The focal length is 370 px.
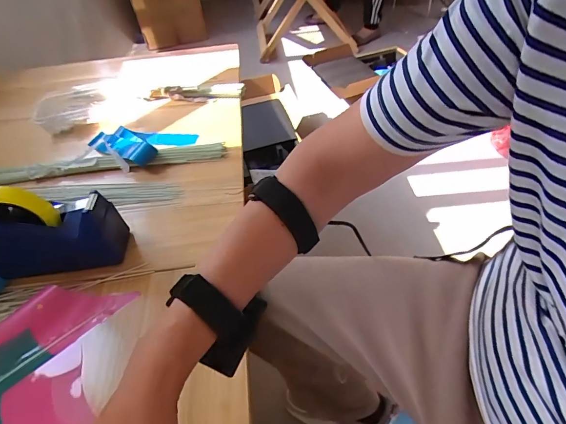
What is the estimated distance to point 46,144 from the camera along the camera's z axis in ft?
2.453

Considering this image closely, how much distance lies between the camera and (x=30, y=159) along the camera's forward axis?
0.762 metres

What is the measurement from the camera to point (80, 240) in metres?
0.499

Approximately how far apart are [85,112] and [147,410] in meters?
0.696

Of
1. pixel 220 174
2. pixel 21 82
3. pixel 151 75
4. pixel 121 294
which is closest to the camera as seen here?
pixel 121 294

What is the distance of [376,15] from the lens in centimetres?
195.7

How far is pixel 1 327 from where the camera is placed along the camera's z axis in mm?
453

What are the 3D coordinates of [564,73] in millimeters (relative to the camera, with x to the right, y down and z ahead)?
(149, -73, 194)

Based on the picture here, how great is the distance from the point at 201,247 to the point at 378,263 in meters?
0.249

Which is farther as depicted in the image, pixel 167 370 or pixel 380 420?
pixel 380 420

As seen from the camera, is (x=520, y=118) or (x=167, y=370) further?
(x=167, y=370)

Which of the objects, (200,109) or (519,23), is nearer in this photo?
(519,23)

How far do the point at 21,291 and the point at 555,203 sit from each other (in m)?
0.606

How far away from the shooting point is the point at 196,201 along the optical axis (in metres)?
0.611

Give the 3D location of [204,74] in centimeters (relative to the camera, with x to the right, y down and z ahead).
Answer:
(-24.1, -42.0, 113.0)

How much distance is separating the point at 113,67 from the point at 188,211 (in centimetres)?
65.9

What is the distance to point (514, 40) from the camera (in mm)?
202

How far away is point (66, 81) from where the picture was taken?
957mm

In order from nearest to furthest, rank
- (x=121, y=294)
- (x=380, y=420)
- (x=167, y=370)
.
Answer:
(x=167, y=370)
(x=121, y=294)
(x=380, y=420)

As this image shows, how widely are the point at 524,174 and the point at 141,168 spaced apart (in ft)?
1.969

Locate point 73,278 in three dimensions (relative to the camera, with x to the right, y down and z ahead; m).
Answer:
(-0.294, 0.094, 0.522)

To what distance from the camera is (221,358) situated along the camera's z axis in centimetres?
30.2

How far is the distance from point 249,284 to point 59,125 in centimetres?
69.2
